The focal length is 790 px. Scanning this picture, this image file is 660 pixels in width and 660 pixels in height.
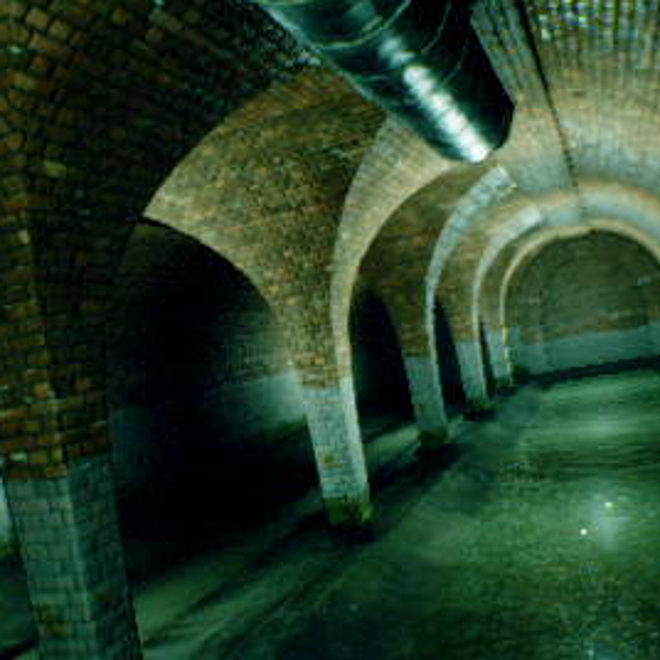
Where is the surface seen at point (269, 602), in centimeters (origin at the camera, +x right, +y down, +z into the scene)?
(-60, 257, 729)

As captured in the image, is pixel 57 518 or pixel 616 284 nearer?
pixel 57 518

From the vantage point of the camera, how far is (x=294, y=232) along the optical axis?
28.2 feet

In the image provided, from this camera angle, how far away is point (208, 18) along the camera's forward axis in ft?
14.2

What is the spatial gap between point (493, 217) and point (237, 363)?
20.9ft

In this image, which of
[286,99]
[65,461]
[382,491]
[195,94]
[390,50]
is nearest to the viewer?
[390,50]

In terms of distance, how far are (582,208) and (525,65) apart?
1249 centimetres

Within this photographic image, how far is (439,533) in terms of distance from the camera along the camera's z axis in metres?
9.74

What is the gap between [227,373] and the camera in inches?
688

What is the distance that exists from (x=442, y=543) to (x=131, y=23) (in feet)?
23.6

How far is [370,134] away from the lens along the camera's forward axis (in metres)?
7.56

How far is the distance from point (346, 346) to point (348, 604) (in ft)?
10.5

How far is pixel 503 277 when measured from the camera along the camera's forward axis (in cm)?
2283

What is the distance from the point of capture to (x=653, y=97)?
7.80 m

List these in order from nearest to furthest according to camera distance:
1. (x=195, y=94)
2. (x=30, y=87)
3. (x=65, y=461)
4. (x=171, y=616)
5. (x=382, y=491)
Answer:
(x=30, y=87)
(x=65, y=461)
(x=195, y=94)
(x=171, y=616)
(x=382, y=491)

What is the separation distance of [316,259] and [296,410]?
1264 cm

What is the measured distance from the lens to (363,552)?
854 cm

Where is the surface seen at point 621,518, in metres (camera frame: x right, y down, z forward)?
(3.56, 2.36, 10.16)

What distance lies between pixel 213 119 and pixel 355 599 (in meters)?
4.56

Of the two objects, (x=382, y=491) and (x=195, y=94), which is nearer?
(x=195, y=94)

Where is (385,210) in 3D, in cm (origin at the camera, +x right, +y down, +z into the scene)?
(61, -141, 965)

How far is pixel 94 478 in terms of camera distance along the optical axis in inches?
178

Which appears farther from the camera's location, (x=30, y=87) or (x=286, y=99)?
(x=286, y=99)
